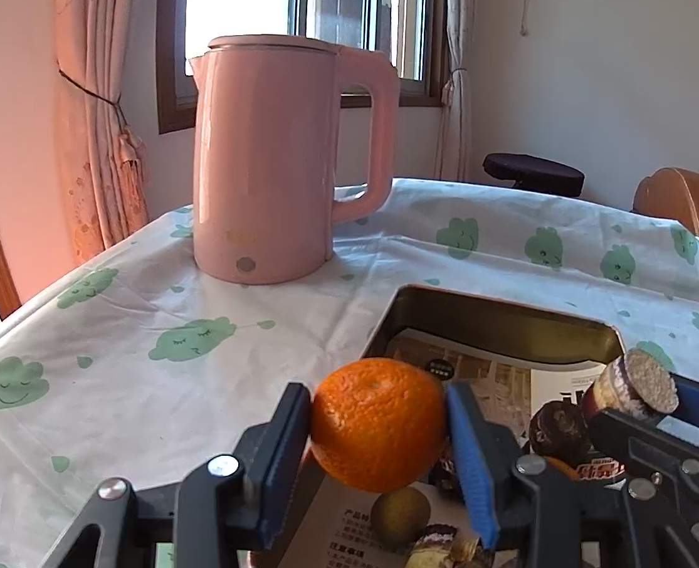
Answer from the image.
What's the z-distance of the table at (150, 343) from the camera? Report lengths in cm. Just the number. 25.3
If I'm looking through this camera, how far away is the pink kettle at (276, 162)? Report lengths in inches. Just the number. 11.9
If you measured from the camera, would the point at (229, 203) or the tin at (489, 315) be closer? tin at (489, 315)
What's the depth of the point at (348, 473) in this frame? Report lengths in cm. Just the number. 10.3
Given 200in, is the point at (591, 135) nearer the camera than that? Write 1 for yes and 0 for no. 1
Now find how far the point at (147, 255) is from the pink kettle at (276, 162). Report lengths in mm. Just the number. 156
